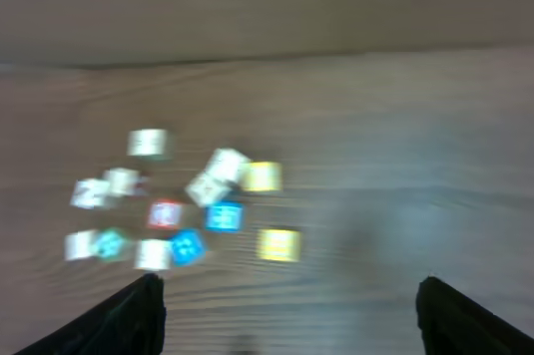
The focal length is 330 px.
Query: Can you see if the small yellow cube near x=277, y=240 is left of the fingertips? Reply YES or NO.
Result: YES
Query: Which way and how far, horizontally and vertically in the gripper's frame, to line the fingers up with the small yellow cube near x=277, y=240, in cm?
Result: left: 2.2 centimetres, down: 12.4 centimetres
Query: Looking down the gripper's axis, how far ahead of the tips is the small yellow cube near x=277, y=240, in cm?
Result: 19.5 centimetres
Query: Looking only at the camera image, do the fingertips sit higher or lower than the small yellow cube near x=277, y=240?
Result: lower
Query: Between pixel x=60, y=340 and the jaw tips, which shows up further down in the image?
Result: pixel x=60, y=340
